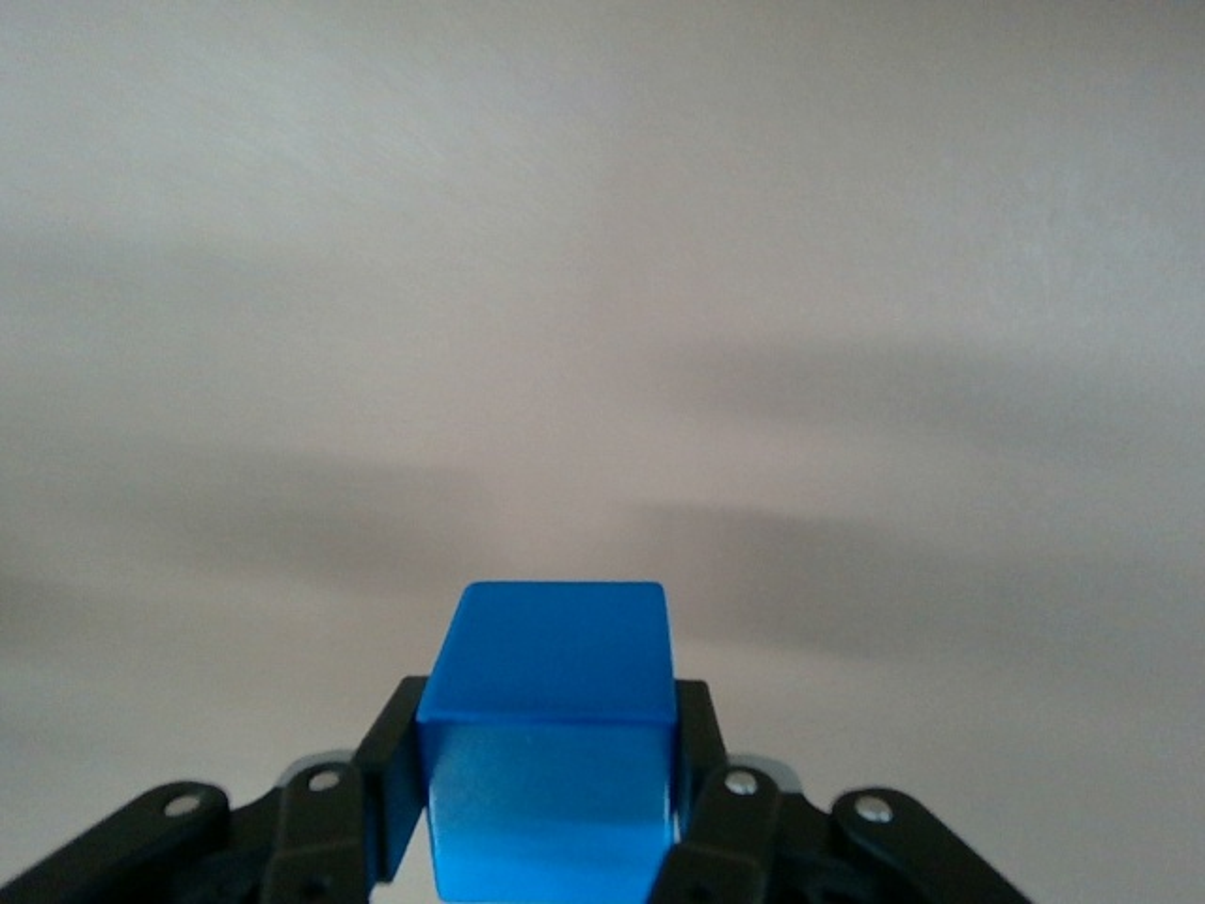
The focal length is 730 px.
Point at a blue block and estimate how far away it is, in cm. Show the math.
Position in the image: (550, 705)
Edges: (420, 742), (673, 742)
Span in pixels = 673 - 420 = 253 px
Actual span: about 4.6 cm
Distance = focal length * actual span / span in pixels = 730 * 4.6 / 253 = 13.3 cm
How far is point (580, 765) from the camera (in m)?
0.13
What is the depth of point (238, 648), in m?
0.35
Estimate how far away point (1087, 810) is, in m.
0.35
